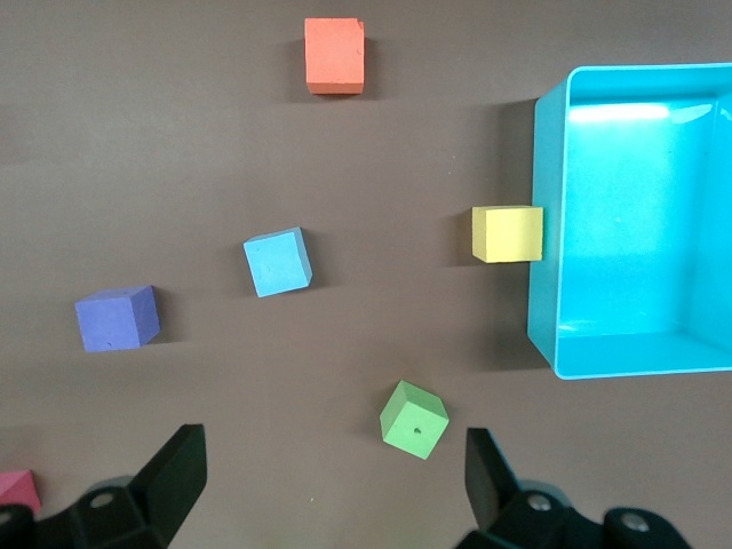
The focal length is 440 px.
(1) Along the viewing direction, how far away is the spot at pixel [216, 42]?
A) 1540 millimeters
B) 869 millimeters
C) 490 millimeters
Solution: C
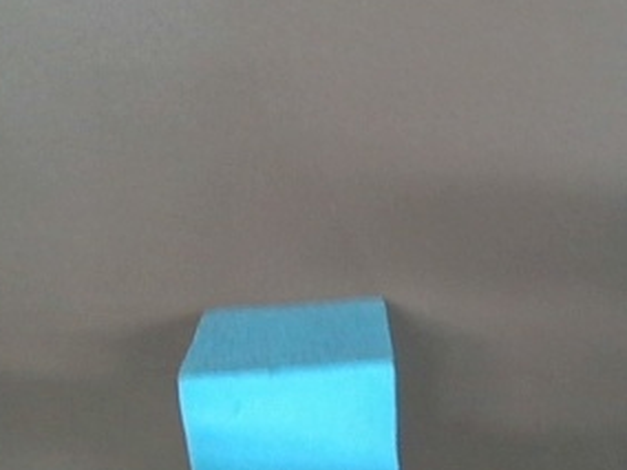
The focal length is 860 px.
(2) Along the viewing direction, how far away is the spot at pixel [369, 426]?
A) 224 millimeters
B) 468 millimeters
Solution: A
